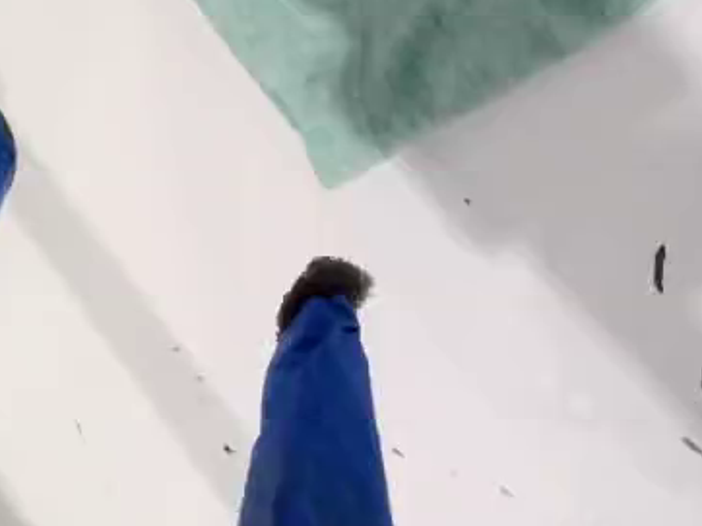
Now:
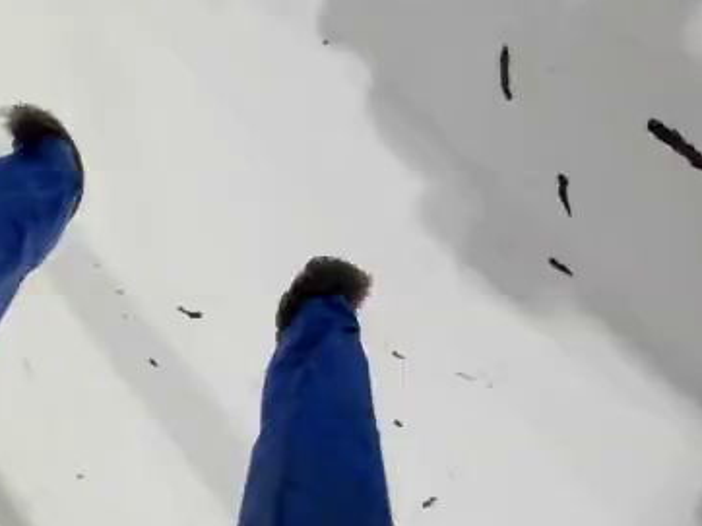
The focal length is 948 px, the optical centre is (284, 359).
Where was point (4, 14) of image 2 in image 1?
[104, 104]
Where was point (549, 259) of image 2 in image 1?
[683, 437]
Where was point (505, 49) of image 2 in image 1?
[662, 248]
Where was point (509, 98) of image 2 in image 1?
[659, 291]
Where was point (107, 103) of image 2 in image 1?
[212, 209]
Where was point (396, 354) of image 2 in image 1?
[505, 490]
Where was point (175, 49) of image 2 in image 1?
[297, 175]
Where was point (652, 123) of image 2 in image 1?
out of view
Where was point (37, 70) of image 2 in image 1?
[135, 164]
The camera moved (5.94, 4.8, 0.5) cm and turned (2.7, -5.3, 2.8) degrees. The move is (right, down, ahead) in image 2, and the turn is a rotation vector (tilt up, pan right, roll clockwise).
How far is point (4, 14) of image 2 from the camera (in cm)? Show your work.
In image 1: (104, 104)
Lens distortion: small
With the camera's turn undone = (104, 104) rotated by (-2.7, 5.3, -2.8) degrees = (184, 161)
Shift in x = 184 − 4 = 180 px
Pixels from centre = 184 − 284 = -100 px
Depth = (focal length × move right − pixels from centre × move ahead) ÷ shift = (948 × 5.94 − (-100) × 0.5) ÷ 180 = (5631.12 − (-50)) ÷ 180 = 5681.12 ÷ 180 = 31.6 cm
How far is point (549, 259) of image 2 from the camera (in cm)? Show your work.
In image 1: (683, 437)
Lens distortion: small
With the camera's turn undone = (683, 437) rotated by (-2.7, 5.3, -2.8) degrees = (798, 464)
Shift in x = 798 − 549 = 249 px
Pixels from centre = 798 − 284 = 514 px
Depth = (focal length × move right − pixels from centre × move ahead) ÷ shift = (948 × 5.94 − 514 × 0.5) ÷ 249 = (5631.12 − 257) ÷ 249 = 5374.12 ÷ 249 = 21.6 cm
